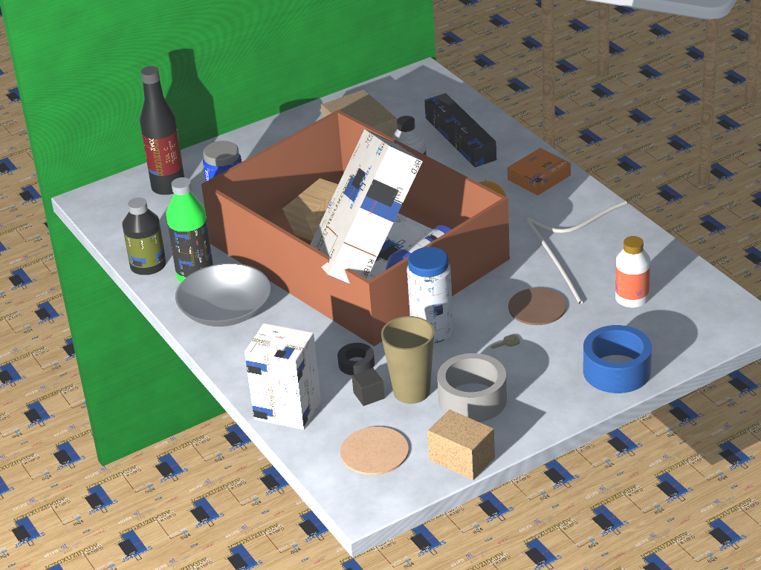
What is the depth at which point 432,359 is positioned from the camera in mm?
2625

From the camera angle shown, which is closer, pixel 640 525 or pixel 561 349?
pixel 561 349

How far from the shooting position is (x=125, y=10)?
3.032m

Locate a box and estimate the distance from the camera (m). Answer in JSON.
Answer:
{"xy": [461, 130], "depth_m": 3.156}

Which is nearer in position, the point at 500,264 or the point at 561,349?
the point at 561,349

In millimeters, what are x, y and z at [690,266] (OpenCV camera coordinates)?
(492, -29, 2869)

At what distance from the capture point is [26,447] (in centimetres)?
357.9

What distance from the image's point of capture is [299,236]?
2979 millimetres

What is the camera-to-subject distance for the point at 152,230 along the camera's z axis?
290.0 cm

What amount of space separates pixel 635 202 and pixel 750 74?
519 mm

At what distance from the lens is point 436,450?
8.289 feet

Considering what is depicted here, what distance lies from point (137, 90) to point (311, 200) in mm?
408

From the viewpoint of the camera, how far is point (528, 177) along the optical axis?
3050 mm

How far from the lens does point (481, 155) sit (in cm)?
312.4

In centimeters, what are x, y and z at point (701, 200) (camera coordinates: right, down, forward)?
(73.0, -19.2, 410.2)

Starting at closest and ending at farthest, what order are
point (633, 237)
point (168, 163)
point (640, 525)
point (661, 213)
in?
point (633, 237) < point (168, 163) < point (640, 525) < point (661, 213)

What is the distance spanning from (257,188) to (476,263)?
0.412 meters

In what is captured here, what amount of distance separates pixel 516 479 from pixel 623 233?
66.4 cm
